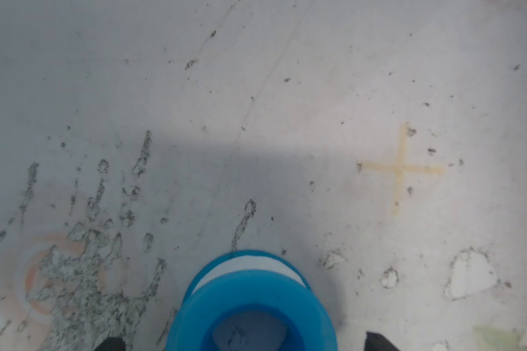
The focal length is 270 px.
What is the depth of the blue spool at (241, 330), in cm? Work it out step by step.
Real size: about 5.2 cm
Opposite edges: (169, 330), (334, 330)
Apparent size = 334 - 169 = 165 px
Distance from the camera = focal length * real size / apparent size = 270 * 5.2 / 165 = 8.5 cm
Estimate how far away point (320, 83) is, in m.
0.103
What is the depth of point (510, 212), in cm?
10.6
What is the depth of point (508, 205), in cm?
10.6
